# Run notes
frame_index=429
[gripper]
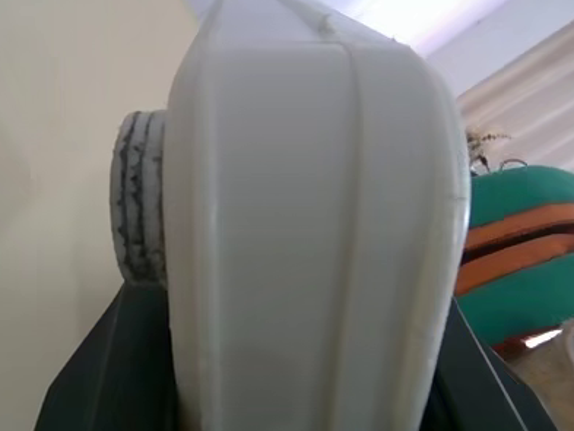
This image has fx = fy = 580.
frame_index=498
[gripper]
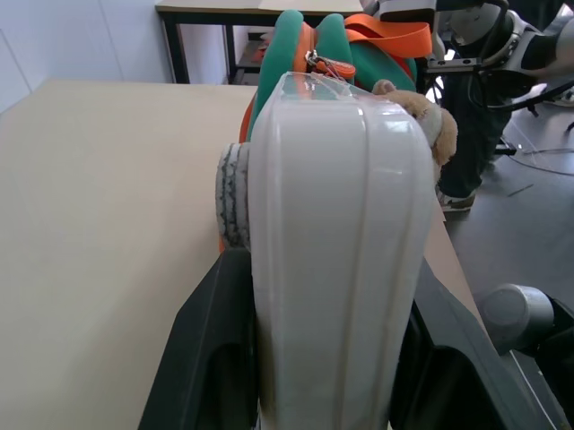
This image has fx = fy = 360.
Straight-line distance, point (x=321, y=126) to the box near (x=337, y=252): 2 cm.
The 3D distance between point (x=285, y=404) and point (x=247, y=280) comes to 2 cm.
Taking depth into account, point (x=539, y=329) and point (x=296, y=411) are 52 cm apart.
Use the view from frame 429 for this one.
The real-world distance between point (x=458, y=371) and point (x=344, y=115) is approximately 3 cm.
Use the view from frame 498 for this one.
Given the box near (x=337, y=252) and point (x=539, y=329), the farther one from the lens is point (x=539, y=329).
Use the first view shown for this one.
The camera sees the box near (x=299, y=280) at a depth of 6 cm.
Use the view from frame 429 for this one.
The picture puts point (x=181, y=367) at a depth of 6 cm.
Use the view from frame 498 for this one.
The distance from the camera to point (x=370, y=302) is 6 cm.
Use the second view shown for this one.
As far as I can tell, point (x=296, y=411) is 6 cm from the camera.
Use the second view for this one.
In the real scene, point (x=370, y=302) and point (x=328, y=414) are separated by 2 cm, point to point.
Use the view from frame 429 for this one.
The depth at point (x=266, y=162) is 6 cm.
